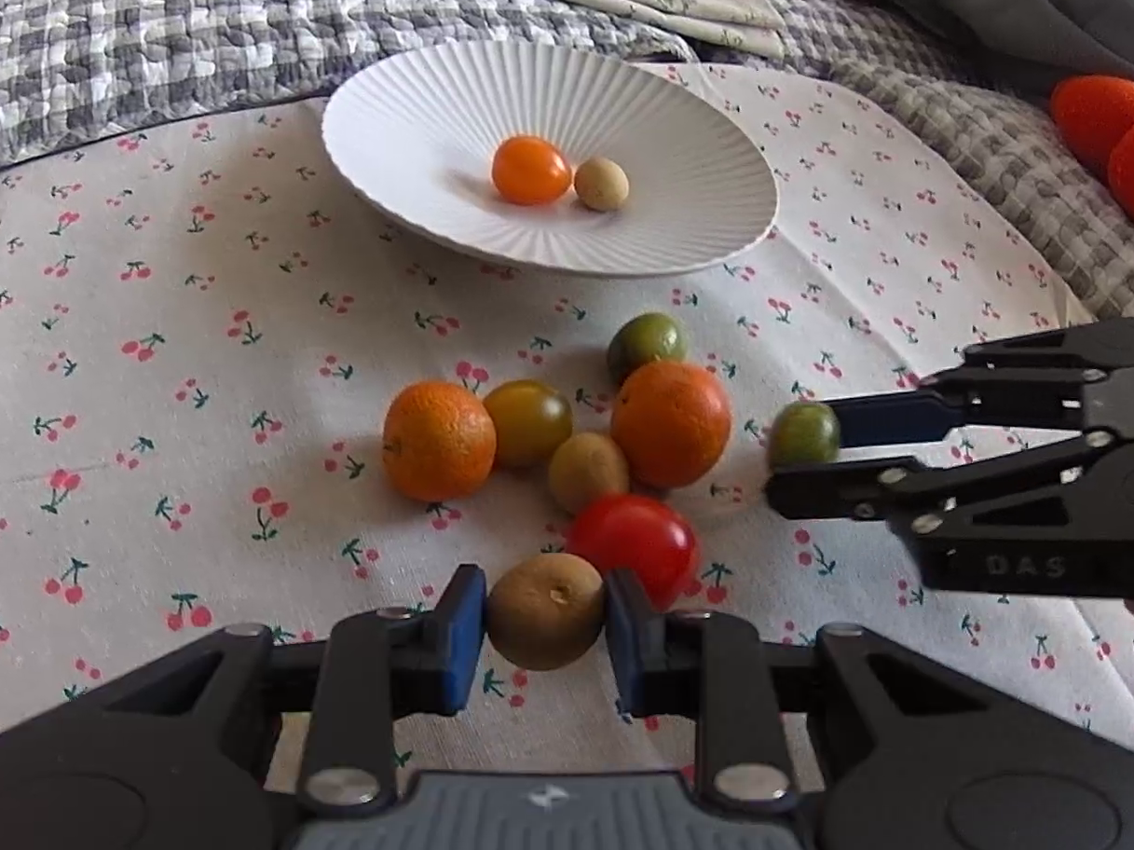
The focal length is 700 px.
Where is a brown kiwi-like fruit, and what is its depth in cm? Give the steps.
Position in the image: (543, 610)
Edge pixels: (544, 554), (544, 670)
Size in pixels = 670 - 554 = 116 px
True size ≈ 2.4 cm
Distance = focal length · true size / size in pixels = 700 · 2.4 / 116 = 14.5 cm
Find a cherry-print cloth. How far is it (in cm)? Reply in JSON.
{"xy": [89, 390], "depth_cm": 21.7}
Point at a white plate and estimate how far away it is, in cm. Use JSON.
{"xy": [406, 101], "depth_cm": 32.2}
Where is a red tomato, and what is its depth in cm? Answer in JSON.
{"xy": [633, 541], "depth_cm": 18.9}
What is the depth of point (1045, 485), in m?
0.149
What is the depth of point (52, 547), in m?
0.178
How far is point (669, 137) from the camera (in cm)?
34.7
